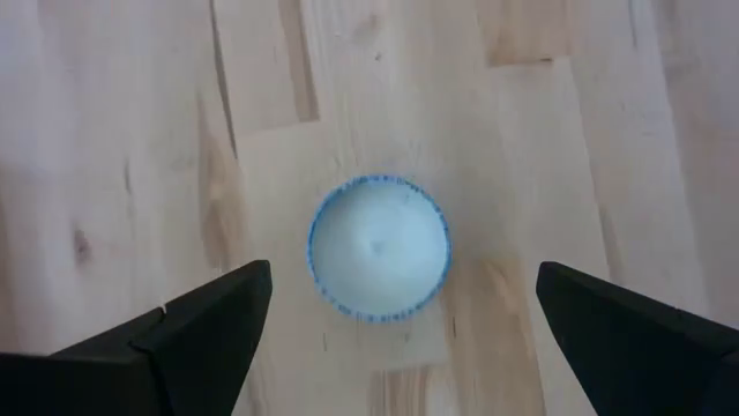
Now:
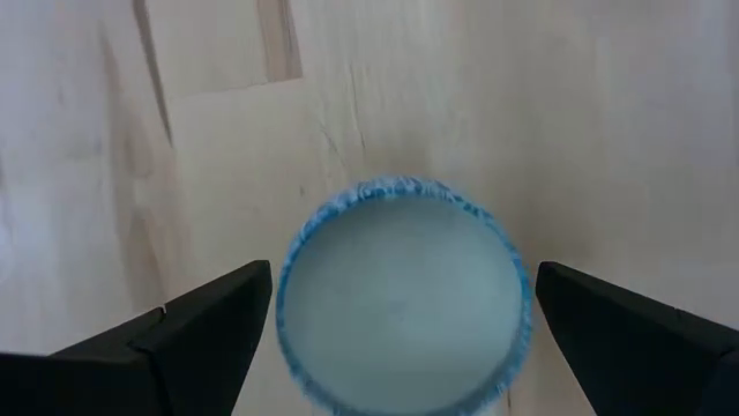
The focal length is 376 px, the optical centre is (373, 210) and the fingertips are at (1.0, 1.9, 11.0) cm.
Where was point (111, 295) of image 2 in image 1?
[193, 260]
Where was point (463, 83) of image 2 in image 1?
[418, 122]
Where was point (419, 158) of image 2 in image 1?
[391, 167]
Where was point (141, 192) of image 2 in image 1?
[216, 192]
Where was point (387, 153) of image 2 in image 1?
[371, 164]
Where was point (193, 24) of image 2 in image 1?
[253, 87]
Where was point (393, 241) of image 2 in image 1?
[373, 207]
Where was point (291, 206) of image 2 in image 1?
[310, 198]
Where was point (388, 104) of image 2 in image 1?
[372, 136]
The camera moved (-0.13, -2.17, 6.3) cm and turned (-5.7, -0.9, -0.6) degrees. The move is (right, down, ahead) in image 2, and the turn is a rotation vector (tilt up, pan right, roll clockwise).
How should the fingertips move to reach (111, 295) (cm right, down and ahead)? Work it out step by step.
In image 1: (193, 260)
Lens distortion: small
With the camera's turn undone = (193, 260) rotated by (5.7, 0.9, 0.6) degrees = (201, 220)
Parallax in x = 201 - 111 = 90 px
Pixels from centre = 201 - 373 = -172 px
Depth = (focal length · move right - pixels from centre · move ahead) / parallax = (376 · (-0.13) - (-172) · 6.3) / 90 = (-48.88 - (-1083.6)) / 90 = 1034.72 / 90 = 11.5 cm
Right of the camera ≈ -8.2 cm
Down from the camera ≈ 2.6 cm
Offset = (right, down, depth) - fingertips = (-8.2, 2.6, 11.5) - (1.0, 1.9, 11.0) = (-9.2, 0.7, 0.5) cm
Would closing now pinch that exact spot? no
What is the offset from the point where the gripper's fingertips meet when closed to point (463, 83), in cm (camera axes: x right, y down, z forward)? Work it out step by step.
In image 1: (418, 122)
Lens distortion: small
With the camera's turn undone = (418, 122) rotated by (5.7, 0.9, 0.6) degrees = (427, 82)
Parallax in x = 427 - 463 = -36 px
Pixels from centre = 427 - 373 = 54 px
Depth = (focal length · move right - pixels from centre · move ahead) / parallax = (376 · (-0.13) - 54 · 6.3) / (-36) = (-48.88 - 340.2) / (-36) = -389.08 / (-36) = 10.8 cm
Right of the camera = (x - centre x) · depth / focal length = (463 - 373) · 10.8 / 376 = 2.6 cm
Down from the camera = (y - centre y) · depth / focal length = (83 - 210) · 10.8 / 376 = -3.6 cm
Offset = (right, down, depth) - fingertips = (2.6, -3.6, 10.8) - (1.0, 1.9, 11.0) = (1.6, -5.5, -0.2) cm
Would closing now pinch that exact spot? no
